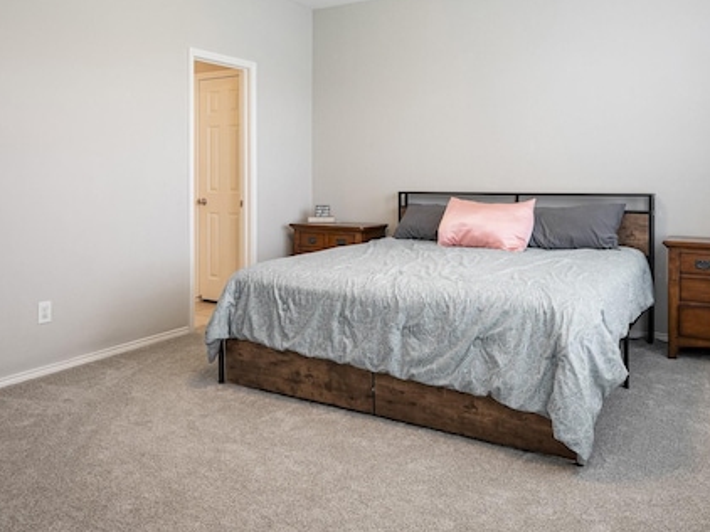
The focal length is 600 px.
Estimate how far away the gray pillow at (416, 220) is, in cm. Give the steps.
Endpoints: (394, 237), (445, 206)
Real size ≈ 45.0 cm
Size in the image = √((445 - 394)² + (237 - 206)²) = 60 px
Depth = focal length · real size / size in the image = 600 · 45.0 / 60 = 450.0 cm
